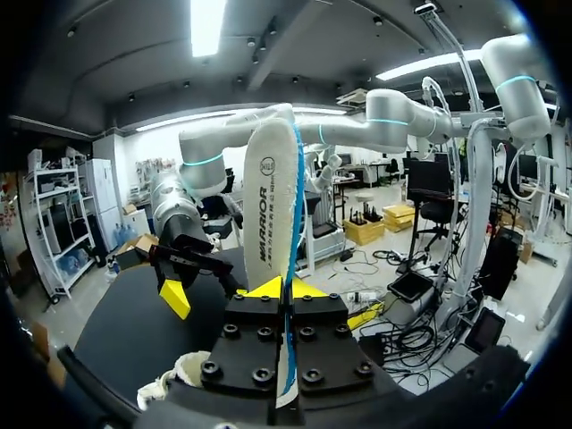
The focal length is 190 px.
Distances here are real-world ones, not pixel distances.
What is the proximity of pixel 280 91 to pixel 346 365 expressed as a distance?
5260 millimetres

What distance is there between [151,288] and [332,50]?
446.2 cm

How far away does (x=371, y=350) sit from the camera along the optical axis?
0.722 metres

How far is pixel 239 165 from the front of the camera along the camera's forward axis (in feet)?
13.807

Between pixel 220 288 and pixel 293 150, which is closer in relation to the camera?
pixel 293 150

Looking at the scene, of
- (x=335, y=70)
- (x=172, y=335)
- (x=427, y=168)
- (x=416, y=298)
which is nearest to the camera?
(x=172, y=335)

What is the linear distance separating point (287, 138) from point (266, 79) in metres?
5.163

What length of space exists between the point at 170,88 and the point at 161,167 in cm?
204.5

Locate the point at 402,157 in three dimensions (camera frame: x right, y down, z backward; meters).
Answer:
(4.179, -1.911, -5.797)

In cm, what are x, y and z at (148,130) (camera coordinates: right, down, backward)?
(-364.1, -209.7, -362.2)

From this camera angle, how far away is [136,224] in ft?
9.070

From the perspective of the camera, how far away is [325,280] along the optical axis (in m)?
1.637

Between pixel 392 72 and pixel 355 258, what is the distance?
3154 mm

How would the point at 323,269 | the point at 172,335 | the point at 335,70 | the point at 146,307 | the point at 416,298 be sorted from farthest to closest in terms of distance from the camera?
the point at 335,70 → the point at 323,269 → the point at 416,298 → the point at 146,307 → the point at 172,335

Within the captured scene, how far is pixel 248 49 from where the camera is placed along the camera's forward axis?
2562mm

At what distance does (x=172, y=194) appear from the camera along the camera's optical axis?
1.028 feet

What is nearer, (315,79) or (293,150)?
(293,150)

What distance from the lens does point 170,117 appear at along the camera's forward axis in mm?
3549

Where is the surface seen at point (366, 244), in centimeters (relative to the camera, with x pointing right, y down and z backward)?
(97.1, 42.3, -216.1)

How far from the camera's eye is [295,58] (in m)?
3.126

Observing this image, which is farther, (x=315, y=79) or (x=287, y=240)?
(x=315, y=79)

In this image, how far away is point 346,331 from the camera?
0.207 feet

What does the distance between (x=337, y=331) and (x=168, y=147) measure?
5227mm
